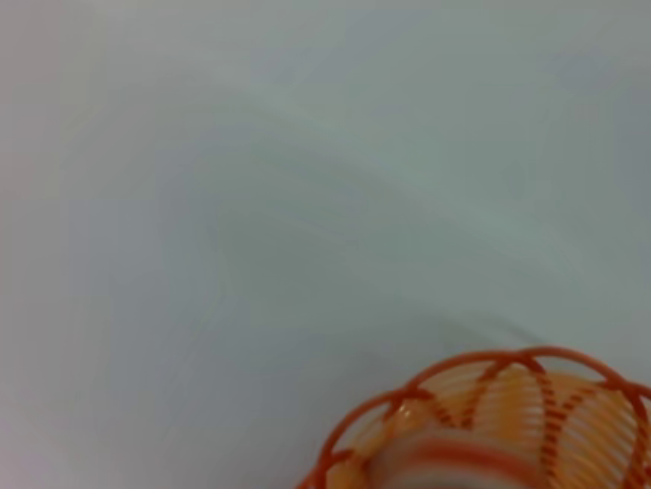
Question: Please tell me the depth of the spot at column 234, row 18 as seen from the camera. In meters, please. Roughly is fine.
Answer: 0.41

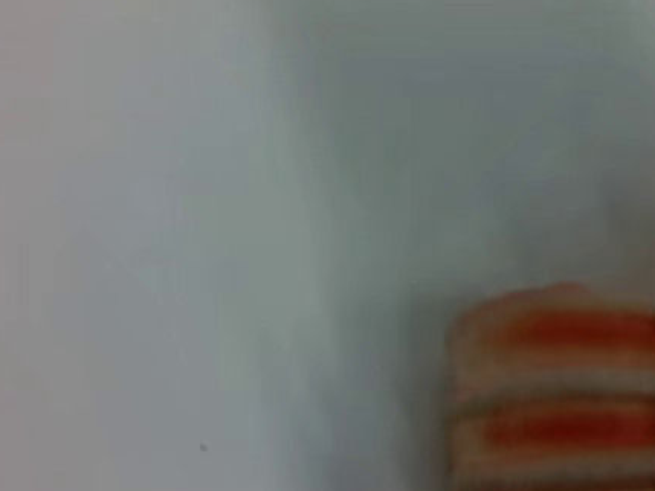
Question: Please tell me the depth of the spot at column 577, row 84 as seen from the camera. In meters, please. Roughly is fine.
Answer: 0.26

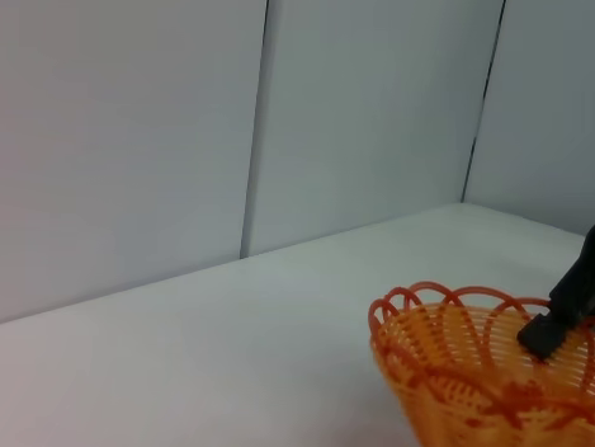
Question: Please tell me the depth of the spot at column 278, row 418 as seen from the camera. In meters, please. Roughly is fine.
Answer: 0.41

